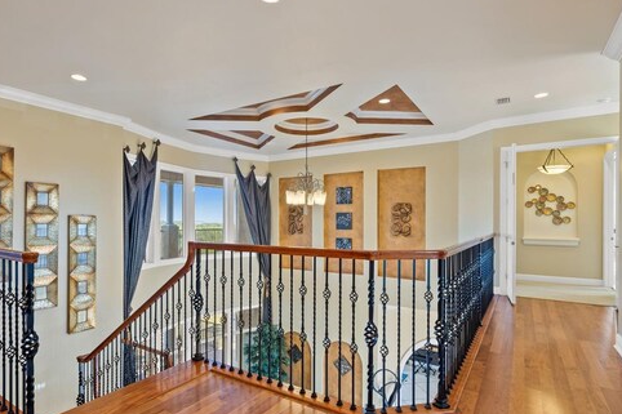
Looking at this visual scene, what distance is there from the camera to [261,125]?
5.79m

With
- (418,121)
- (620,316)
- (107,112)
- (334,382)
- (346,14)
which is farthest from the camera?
(334,382)

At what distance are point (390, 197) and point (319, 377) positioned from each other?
13.1 feet

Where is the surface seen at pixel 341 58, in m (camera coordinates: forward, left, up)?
(3.33, -0.27, 1.36)

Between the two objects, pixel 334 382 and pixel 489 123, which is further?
pixel 334 382

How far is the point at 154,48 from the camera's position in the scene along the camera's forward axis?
10.2ft

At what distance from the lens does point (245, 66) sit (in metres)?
3.48

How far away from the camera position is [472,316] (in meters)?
3.54

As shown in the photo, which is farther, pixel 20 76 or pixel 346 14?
pixel 20 76

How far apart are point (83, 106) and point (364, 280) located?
536cm

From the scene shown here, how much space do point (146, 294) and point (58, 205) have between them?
6.75 ft

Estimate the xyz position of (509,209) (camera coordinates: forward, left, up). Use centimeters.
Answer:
(514, -279, -5)

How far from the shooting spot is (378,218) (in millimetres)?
6882

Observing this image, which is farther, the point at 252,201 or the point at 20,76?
the point at 252,201

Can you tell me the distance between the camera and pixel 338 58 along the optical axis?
10.9ft

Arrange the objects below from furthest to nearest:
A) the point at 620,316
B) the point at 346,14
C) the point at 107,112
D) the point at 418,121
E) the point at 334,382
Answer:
the point at 334,382, the point at 418,121, the point at 107,112, the point at 620,316, the point at 346,14

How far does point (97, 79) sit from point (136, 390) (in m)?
3.11

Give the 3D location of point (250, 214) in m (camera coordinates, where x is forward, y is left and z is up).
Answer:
(7.52, 1.30, -0.18)

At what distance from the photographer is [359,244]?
707 cm

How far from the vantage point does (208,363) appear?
113 inches

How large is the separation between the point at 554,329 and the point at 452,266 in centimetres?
221

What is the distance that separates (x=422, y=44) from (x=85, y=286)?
15.7 ft

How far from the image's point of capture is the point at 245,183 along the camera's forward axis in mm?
7495
